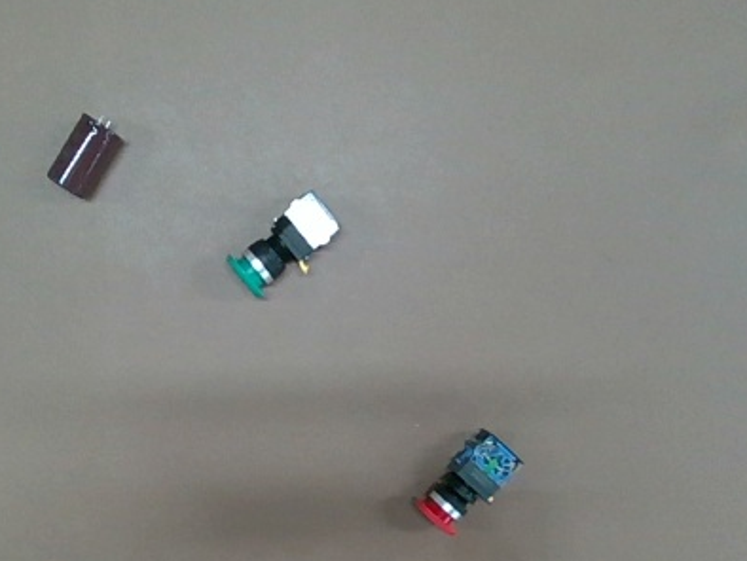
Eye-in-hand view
Tell me the distance between the camera and the brown capacitor at pixel (86,156). Give it in mm.
501 mm

how wide is the brown capacitor at pixel (86,156), more than 48 mm? Reply YES or NO.
NO

